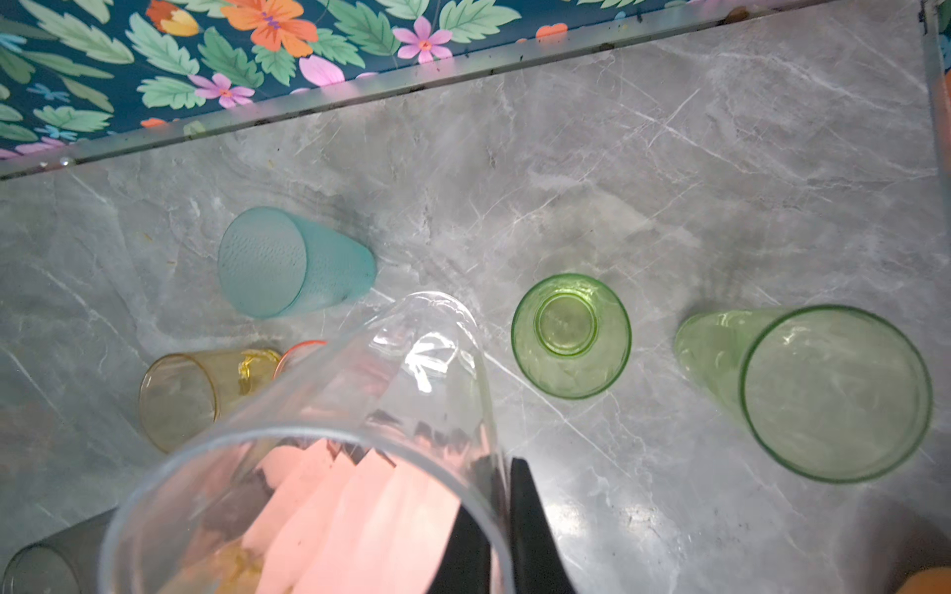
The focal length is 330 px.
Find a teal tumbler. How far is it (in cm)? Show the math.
Pixel: (292, 267)
Edge pixels: (277, 315), (312, 221)
Size in the image = sqrt((312 - 277)^2 + (315 - 221)^2) = 100 px
Physical size ≈ 7.2 cm
Depth = focal length * physical size / size in the image = 330 * 7.2 / 100 = 23.8 cm
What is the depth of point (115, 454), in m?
0.415
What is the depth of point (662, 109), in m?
0.314
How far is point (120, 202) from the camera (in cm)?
41.8
